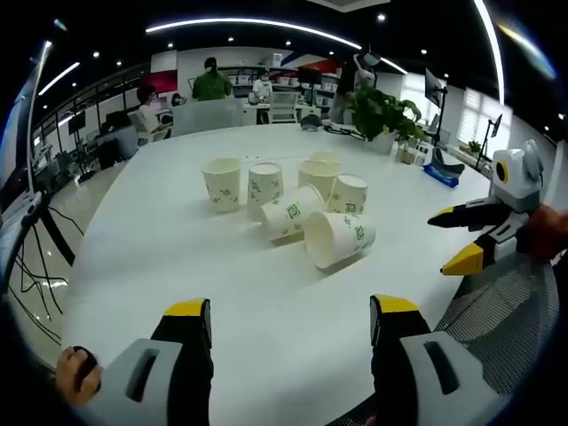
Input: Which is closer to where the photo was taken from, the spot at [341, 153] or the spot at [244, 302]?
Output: the spot at [244, 302]
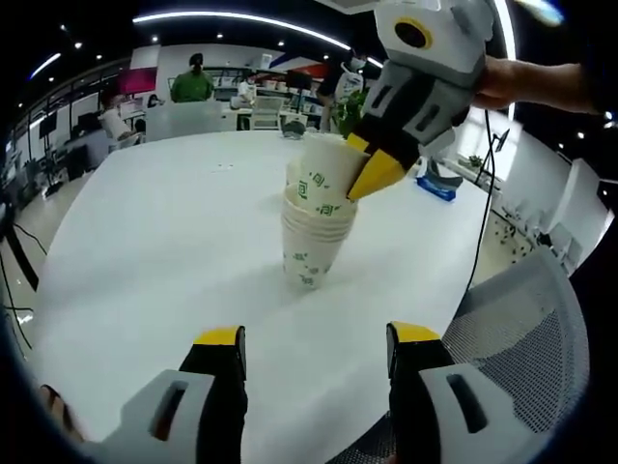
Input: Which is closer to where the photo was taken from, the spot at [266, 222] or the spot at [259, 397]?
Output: the spot at [259, 397]
